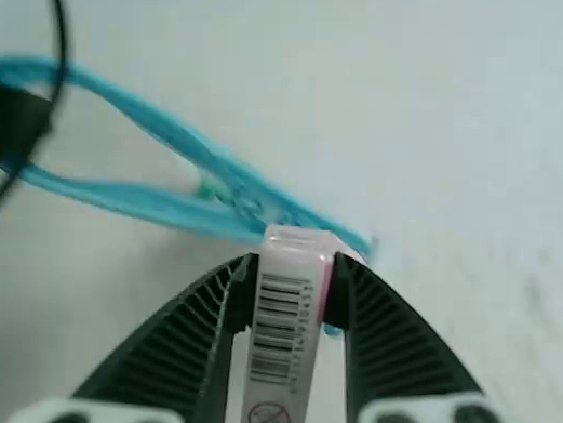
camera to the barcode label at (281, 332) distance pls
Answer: around 129 millimeters
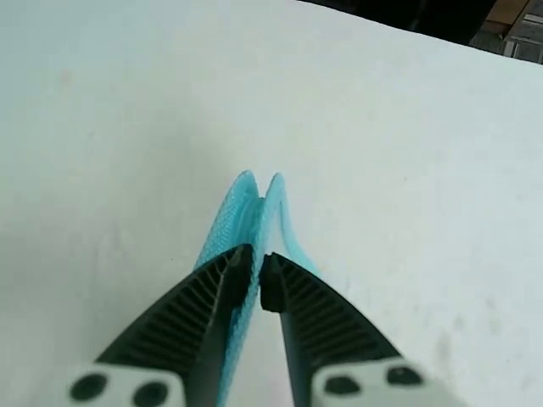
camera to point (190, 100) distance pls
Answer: around 295 millimeters
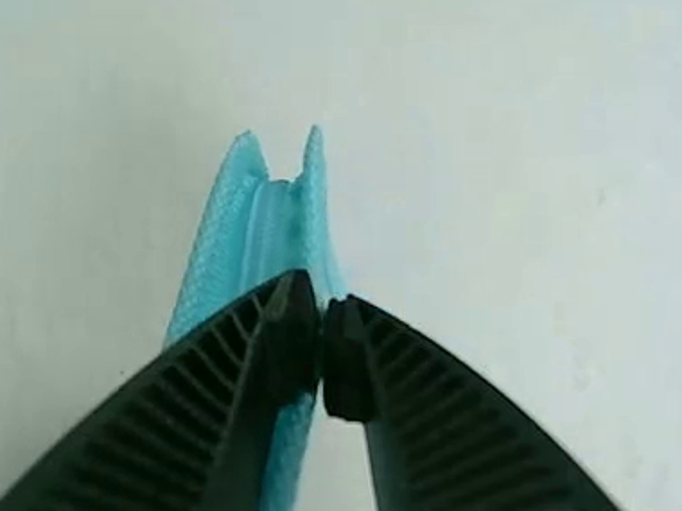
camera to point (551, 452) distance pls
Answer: around 97 millimeters
